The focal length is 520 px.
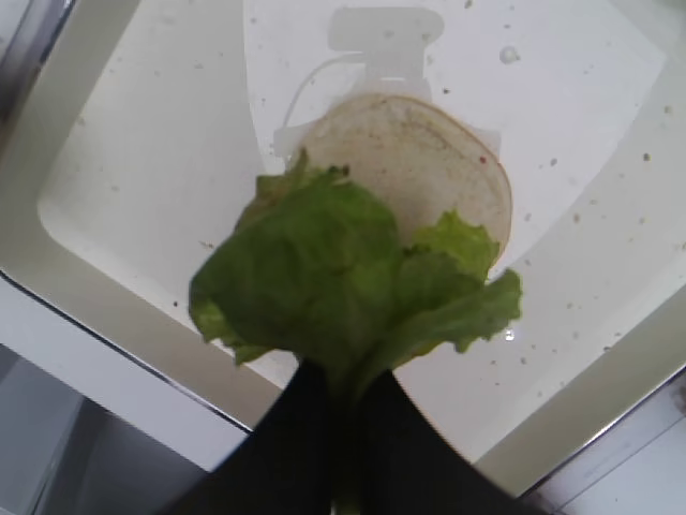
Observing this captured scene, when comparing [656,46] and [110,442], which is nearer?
[656,46]

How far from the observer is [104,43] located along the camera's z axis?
195 millimetres

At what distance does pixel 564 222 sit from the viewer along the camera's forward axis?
0.210 metres

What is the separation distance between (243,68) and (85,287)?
0.115 m

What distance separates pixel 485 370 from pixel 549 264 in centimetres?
5.7

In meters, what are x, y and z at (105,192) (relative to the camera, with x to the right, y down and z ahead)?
(-0.101, -0.020, 0.221)

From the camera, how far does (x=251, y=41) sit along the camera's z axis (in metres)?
0.195

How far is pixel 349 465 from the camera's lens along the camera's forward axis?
10.1 cm

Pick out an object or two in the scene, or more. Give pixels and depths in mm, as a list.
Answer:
- lettuce leaf (343, 283): 98 mm

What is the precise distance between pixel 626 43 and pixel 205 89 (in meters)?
0.154

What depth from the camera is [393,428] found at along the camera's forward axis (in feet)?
0.269

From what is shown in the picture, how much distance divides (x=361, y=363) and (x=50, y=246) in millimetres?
185

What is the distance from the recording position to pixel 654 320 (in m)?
0.220

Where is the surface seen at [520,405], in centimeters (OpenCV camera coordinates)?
(8.1, 7.6, 24.3)

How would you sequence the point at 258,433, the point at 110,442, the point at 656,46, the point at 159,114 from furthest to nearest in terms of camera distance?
the point at 110,442 → the point at 159,114 → the point at 656,46 → the point at 258,433

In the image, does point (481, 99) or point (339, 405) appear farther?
point (481, 99)

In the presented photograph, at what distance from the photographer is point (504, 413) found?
0.246 m

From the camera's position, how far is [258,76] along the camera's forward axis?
0.199m
